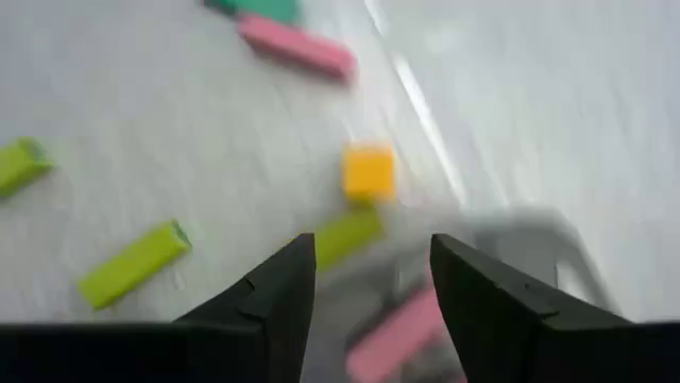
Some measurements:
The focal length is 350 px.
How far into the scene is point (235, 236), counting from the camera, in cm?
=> around 24.9 centimetres
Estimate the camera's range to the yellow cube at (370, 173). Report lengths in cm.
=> around 21.6 centimetres
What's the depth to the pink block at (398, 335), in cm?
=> around 21.9 centimetres
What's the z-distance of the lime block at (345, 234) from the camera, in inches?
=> around 9.1 inches
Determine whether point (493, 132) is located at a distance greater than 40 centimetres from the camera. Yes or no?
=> no
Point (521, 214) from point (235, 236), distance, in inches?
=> around 8.0 inches
